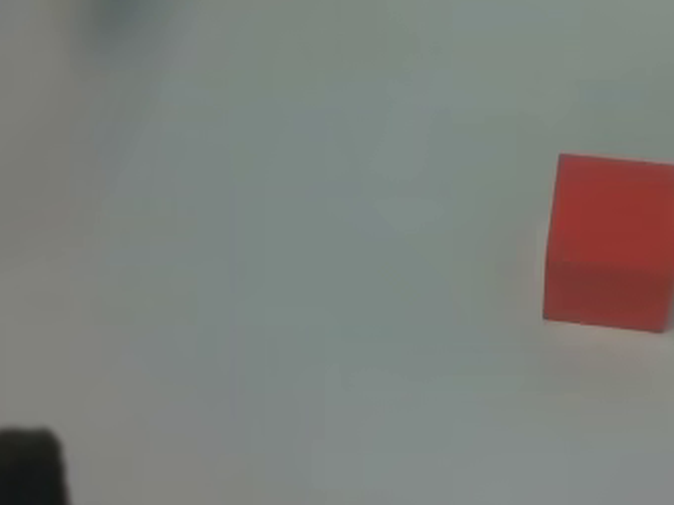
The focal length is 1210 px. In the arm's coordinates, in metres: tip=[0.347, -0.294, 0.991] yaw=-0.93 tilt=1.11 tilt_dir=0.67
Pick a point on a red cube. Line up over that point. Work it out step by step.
Red cube: at (613, 242)
Spot straight below the gripper: below the image
Error right in the image ≈ 0.041 m
Error up in the image ≈ 0.169 m
Image right, in the arm's axes = (cos(yaw), sin(yaw)) = (cos(-0.93), sin(-0.93)) = (0.598, -0.802)
Image up, in the arm's axes = (-sin(yaw), cos(yaw)) = (0.802, 0.598)
Move = error right × image right + error up × image up = 0.041 × (0.598, -0.802) + 0.169 × (0.802, 0.598) = (0.160, 0.068) m
Goal = tip + move = (0.347, -0.294) + (0.160, 0.068) = (0.507, -0.226) m
Distance to move = √(0.160² + 0.068²) = 0.174 m
Lined up to begin with (within 0.02 m)? 0.174 ≥ 0.02, so no
